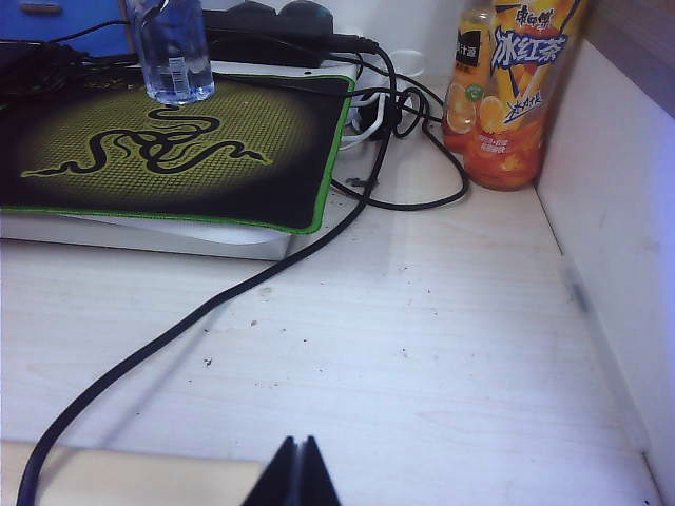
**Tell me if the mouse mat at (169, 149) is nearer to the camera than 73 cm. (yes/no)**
yes

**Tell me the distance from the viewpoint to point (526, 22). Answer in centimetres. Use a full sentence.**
The camera is separated from point (526, 22) by 34.7 cm.

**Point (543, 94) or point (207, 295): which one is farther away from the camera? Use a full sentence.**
Of point (543, 94) and point (207, 295), the one farther from the camera is point (543, 94).

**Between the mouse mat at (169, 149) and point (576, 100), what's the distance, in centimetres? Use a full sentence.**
The distance of the mouse mat at (169, 149) from point (576, 100) is about 30.6 cm.

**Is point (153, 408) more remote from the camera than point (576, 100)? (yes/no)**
no

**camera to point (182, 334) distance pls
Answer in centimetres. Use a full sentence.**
From where the picture was taken, point (182, 334) is about 29.1 cm away.

